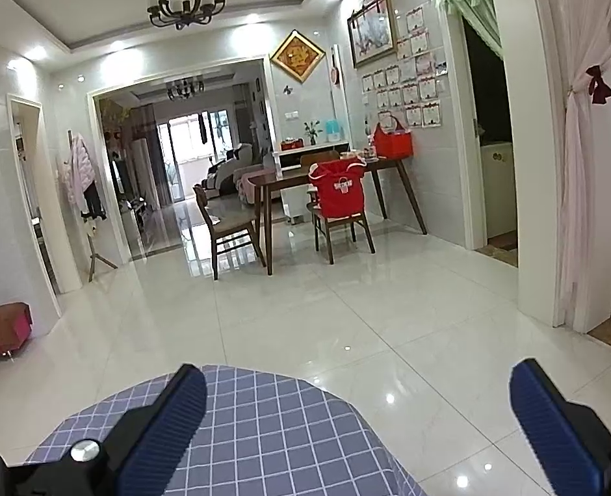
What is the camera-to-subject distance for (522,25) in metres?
1.335

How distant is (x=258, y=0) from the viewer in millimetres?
3751

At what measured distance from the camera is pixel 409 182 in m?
3.442

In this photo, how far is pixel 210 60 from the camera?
4166 millimetres

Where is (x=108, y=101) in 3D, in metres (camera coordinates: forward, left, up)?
(4.443, 2.570, 1.852)

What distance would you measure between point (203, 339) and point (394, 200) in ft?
7.627

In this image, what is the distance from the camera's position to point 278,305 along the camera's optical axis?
101.60 inches

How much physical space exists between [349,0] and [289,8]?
69.1 cm

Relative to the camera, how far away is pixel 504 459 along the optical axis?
1044 millimetres

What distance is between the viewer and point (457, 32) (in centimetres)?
237.1

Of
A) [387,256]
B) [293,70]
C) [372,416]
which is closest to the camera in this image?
[372,416]

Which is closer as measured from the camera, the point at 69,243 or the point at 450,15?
the point at 450,15

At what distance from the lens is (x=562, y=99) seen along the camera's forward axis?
1325 millimetres

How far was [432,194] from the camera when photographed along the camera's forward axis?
316.6cm

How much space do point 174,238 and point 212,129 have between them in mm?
1567

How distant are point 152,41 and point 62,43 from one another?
1103 millimetres

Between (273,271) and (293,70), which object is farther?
(293,70)

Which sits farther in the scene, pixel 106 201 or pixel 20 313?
pixel 106 201

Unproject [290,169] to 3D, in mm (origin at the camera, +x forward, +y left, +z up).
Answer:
(4029, 163, 792)

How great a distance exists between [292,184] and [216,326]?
1.253 metres

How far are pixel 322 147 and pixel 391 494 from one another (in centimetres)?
439.0

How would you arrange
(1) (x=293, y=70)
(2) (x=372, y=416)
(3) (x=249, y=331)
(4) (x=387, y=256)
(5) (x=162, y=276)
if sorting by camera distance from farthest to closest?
(1) (x=293, y=70), (5) (x=162, y=276), (4) (x=387, y=256), (3) (x=249, y=331), (2) (x=372, y=416)

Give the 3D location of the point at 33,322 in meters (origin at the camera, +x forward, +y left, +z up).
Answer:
(2.724, 2.286, -0.591)
